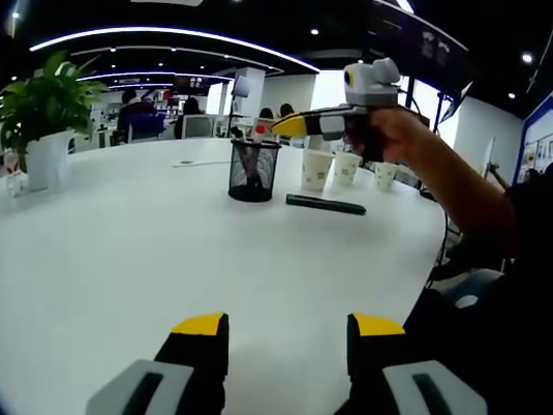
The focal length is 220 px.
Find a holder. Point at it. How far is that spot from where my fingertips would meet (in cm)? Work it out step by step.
Where the fingertips would meet: pixel (278, 305), depth ≈ 12.4 cm
Holder: pixel (252, 170), depth ≈ 34.7 cm
Ahead = object depth − fingertip depth = 34.7 − 12.4 = 22.3 cm
Right of the fingertips ≈ -4.7 cm
Down from the fingertips ≈ -13.2 cm
Straight-line distance = √(ahead² + right² + down²) = √(22.3² + (-4.7)² + (-13.2)²) = 26.3 cm
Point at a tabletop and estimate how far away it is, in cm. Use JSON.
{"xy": [145, 248], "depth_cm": 20.7}
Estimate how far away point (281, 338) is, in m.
0.145
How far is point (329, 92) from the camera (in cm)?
480.9
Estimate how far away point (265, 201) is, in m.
0.380
